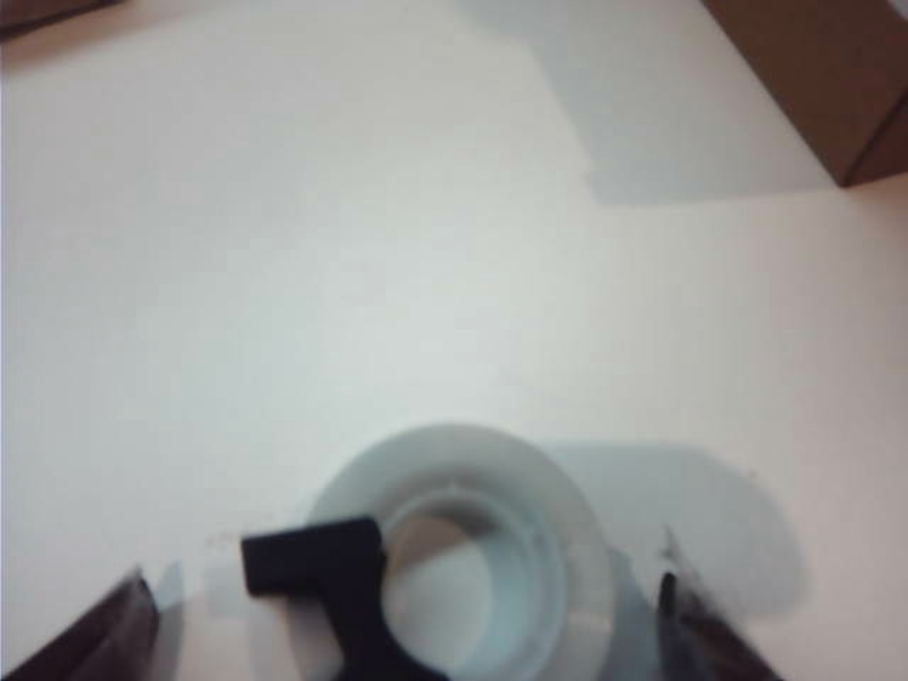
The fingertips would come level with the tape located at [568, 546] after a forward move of 1.0 cm.
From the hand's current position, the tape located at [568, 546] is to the right.
